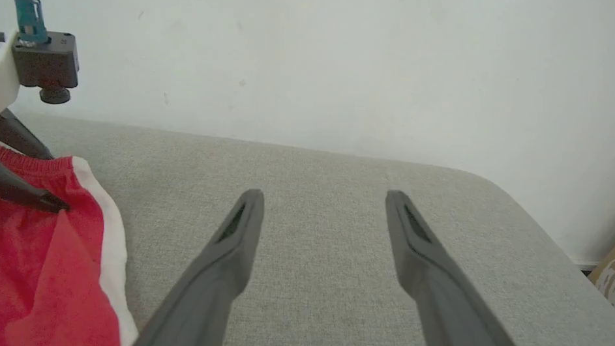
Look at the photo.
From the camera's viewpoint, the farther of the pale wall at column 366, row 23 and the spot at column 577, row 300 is the pale wall at column 366, row 23.
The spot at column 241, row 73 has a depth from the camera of 50.8 centimeters.
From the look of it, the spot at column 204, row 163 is 36.6 centimeters from the camera.
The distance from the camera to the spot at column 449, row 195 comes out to 40.1 centimeters.
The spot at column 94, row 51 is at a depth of 49.1 centimeters.
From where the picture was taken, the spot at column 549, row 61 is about 48.6 centimeters away.
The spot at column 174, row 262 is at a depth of 24.8 centimeters.
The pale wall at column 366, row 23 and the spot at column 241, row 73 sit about 20.7 centimeters from each other.
